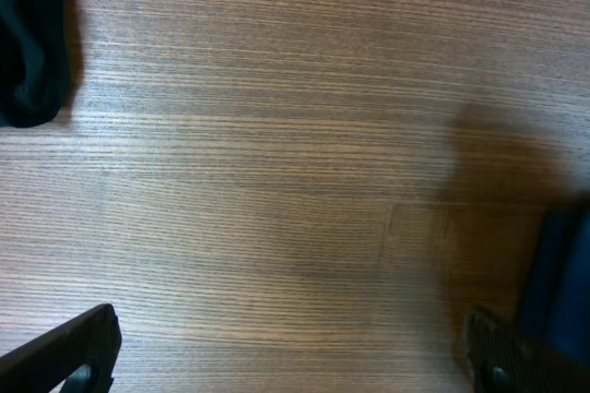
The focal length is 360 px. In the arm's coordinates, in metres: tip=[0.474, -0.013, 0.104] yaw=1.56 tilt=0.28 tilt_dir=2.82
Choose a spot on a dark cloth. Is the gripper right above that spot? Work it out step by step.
Dark cloth: pixel (4, 50)
Spot straight below the gripper: (274, 217)
Gap right in the picture ≈ -0.120 m
Gap up in the picture ≈ 0.084 m
Picture right, in the arm's axes = (cos(yaw), sin(yaw)) = (cos(1.56), sin(1.56)) = (0.011, 1.000)
Picture up, in the arm's axes = (-sin(yaw), cos(yaw)) = (-1.000, 0.011)
Move = gap right × picture right + gap up × picture up = -0.120 × (0.011, 1.000) + 0.084 × (-1.000, 0.011) = (-0.085, -0.119) m
New position = tip + move = (0.474, -0.013) + (-0.085, -0.119) = (0.389, -0.132) m
Length of the move = √((-0.085)² + (-0.119)²) = 0.146 m
Lined up (within 0.02 m)? 0.146 ≥ 0.02, so no
